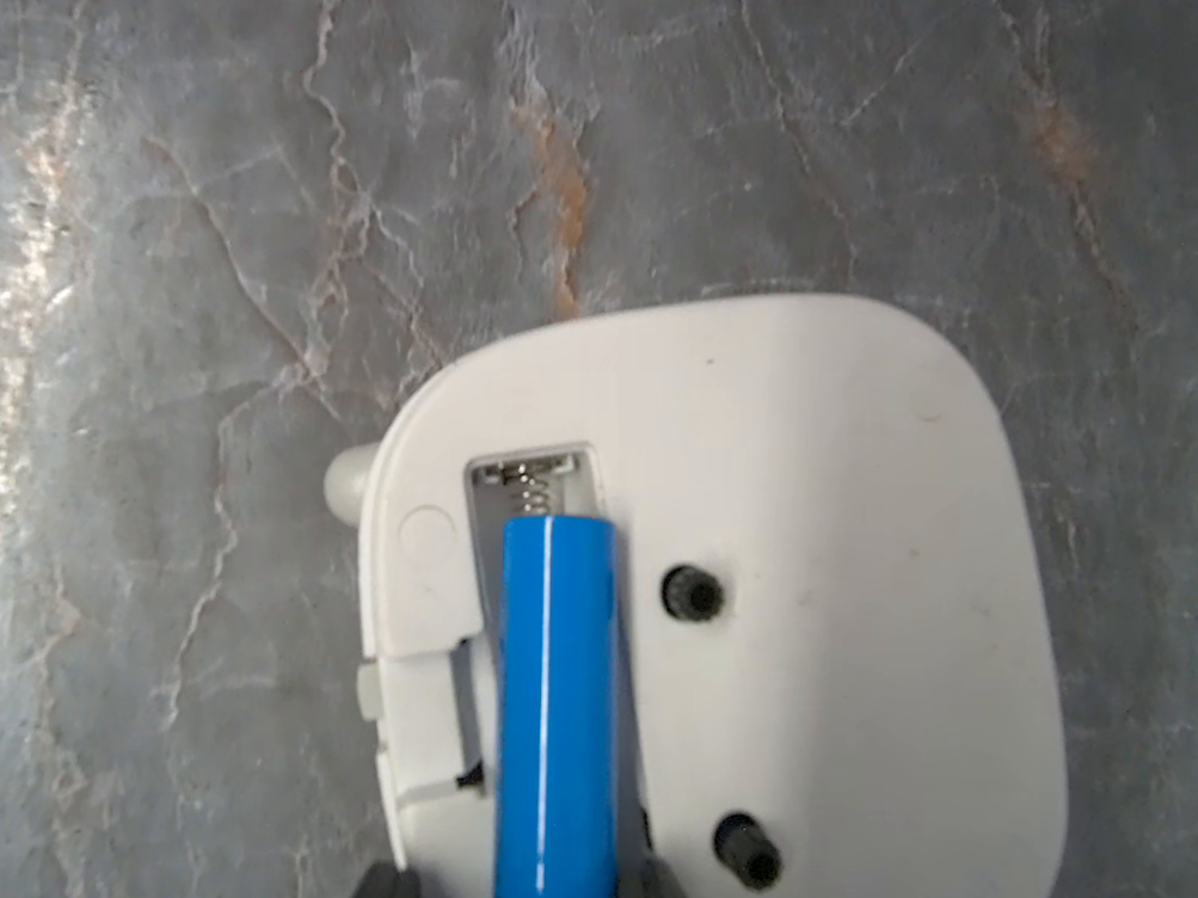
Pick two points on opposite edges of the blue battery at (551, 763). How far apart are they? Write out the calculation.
True size ~ 1.2 cm
Edges: (499, 762), (615, 765)
Size in pixels = sqrt((615 - 499)**2 + (765 - 762)**2) = 116 px
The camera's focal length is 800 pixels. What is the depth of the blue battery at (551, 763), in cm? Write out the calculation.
Distance from the camera = focal length * true size / size in pixels = 800 * 1.2 / 116 = 8.3 cm
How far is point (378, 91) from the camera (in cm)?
14.4
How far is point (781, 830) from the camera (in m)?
0.09
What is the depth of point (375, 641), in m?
0.09
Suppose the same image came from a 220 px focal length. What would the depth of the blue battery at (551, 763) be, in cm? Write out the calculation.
Distance from the camera = focal length * true size / size in pixels = 220 * 1.2 / 116 = 2.3 cm
